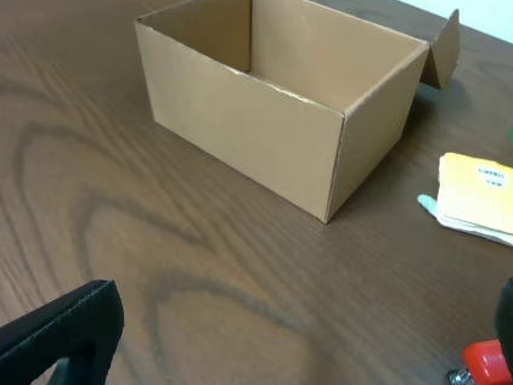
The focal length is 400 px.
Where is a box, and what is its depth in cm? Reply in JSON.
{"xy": [308, 85], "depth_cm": 41.3}
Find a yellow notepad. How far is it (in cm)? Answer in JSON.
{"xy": [489, 204], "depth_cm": 30.0}
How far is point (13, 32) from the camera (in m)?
0.47
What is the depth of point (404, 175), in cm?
34.5
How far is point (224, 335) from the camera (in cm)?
23.0
